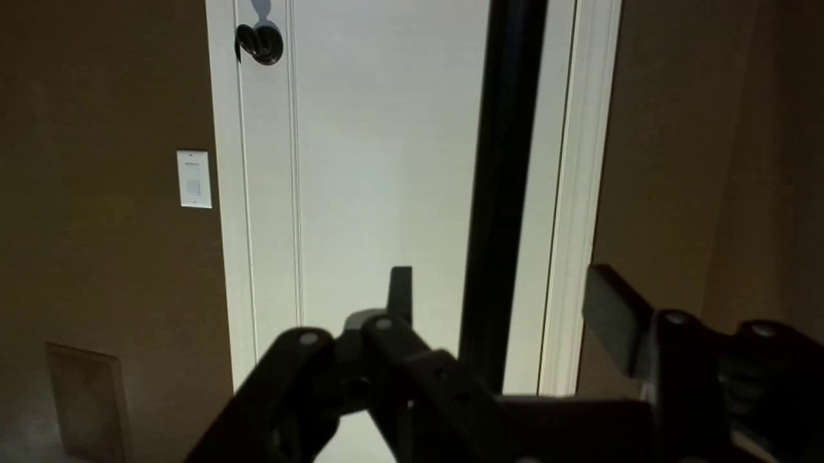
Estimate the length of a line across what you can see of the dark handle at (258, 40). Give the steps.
Real span: about 6.4 cm
Opposite edges: (258, 62), (259, 25)
Apparent span = sqrt((259 - 258)^2 + (62 - 25)^2) = 37 px
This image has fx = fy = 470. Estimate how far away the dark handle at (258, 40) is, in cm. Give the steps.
Depth = focal length * real span / apparent span = 470 * 6.4 / 37 = 81.3 cm
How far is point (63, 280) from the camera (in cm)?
113.6
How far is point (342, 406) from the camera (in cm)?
11.6
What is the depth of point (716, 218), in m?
0.727
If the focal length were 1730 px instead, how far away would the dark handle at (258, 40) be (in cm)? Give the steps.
Depth = focal length * real span / apparent span = 1730 * 6.4 / 37 = 299.2 cm
